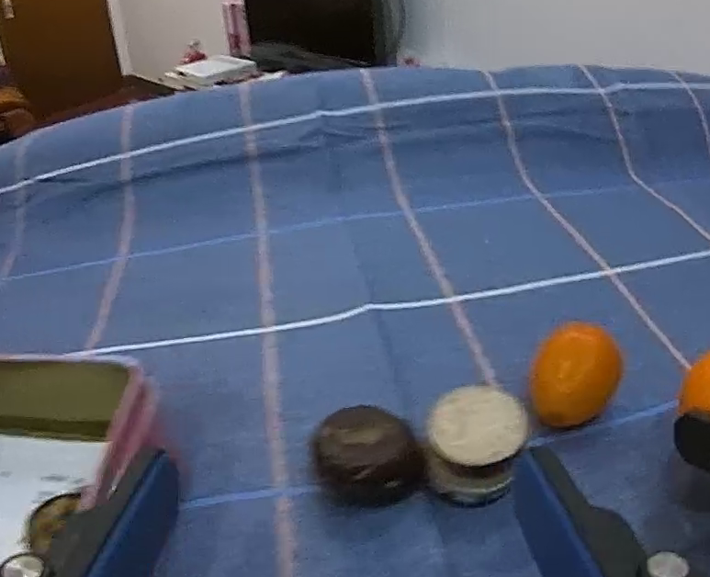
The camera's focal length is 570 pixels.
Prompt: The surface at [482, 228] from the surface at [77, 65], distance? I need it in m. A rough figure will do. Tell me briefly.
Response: ~4.26 metres

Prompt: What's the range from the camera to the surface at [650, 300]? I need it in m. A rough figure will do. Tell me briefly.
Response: Somewhere near 0.25 metres.

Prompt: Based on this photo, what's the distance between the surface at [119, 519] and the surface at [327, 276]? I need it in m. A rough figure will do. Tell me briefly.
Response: Best guess: 0.21 metres.

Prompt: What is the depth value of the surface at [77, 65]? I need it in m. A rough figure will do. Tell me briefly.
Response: Roughly 3.61 metres from the viewpoint.

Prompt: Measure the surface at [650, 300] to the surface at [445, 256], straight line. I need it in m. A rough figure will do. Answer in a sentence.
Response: They're about 0.11 metres apart.

